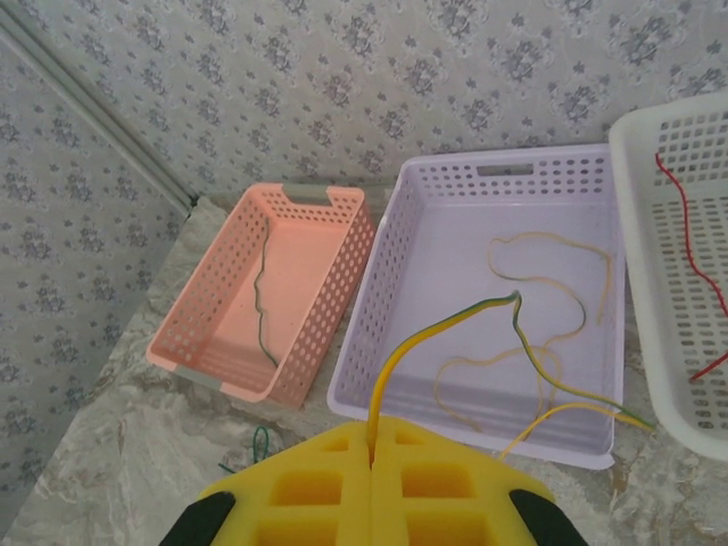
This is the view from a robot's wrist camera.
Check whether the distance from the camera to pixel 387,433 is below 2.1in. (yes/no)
No
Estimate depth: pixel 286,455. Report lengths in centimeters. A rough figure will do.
8cm
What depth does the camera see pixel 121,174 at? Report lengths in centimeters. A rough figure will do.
79cm
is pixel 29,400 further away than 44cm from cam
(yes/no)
Yes
